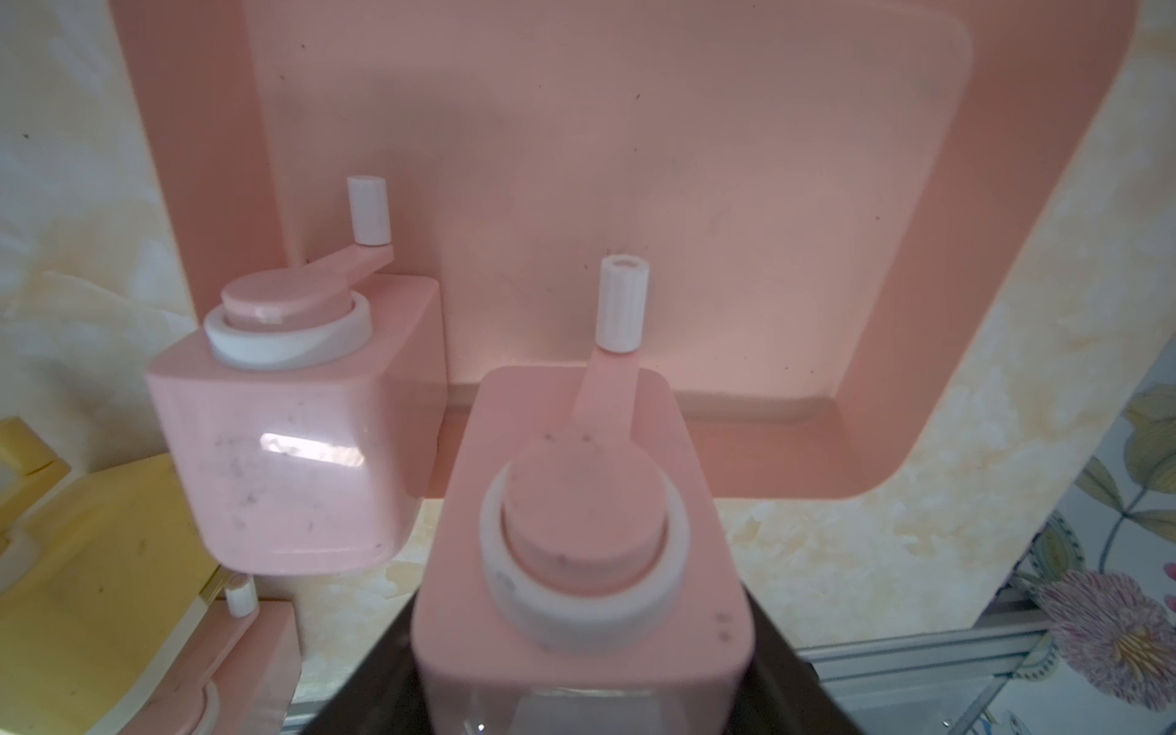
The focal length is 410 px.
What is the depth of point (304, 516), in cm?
10.6
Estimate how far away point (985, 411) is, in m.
0.23
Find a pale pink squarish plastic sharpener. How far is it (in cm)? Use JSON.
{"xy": [299, 396], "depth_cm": 9.3}
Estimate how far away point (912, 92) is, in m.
0.16
